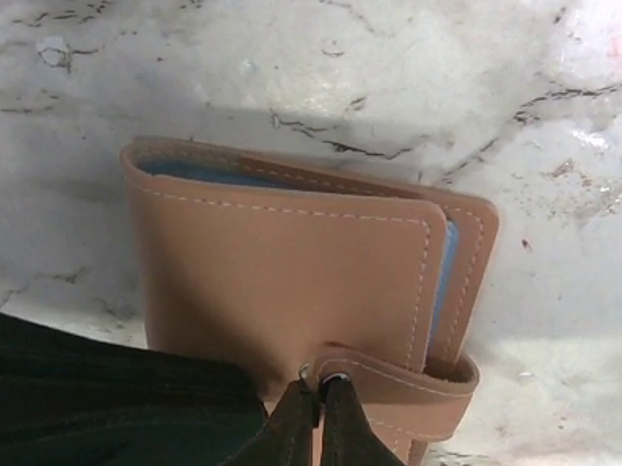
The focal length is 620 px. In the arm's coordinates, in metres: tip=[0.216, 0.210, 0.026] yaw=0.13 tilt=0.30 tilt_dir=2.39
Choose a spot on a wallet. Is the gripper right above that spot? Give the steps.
Wallet: pixel (291, 270)
Spot straight below the gripper: (344, 340)
Offset right in the image: about -0.008 m
Offset up in the image: about 0.032 m
Image right, in the arm's axes = (cos(yaw), sin(yaw)) = (cos(0.13), sin(0.13)) = (0.992, 0.130)
Image up, in the arm's axes = (-sin(yaw), cos(yaw)) = (-0.130, 0.992)
Move = offset right * image right + offset up * image up = -0.008 * (0.992, 0.130) + 0.032 * (-0.130, 0.992) = (-0.012, 0.031) m
Goal = tip + move = (0.216, 0.210) + (-0.012, 0.031) = (0.204, 0.241) m
Distance to move = sqrt((-0.012)^2 + 0.031^2) = 0.033 m
Lined up (within 0.02 m)? 0.033 >= 0.02, so no
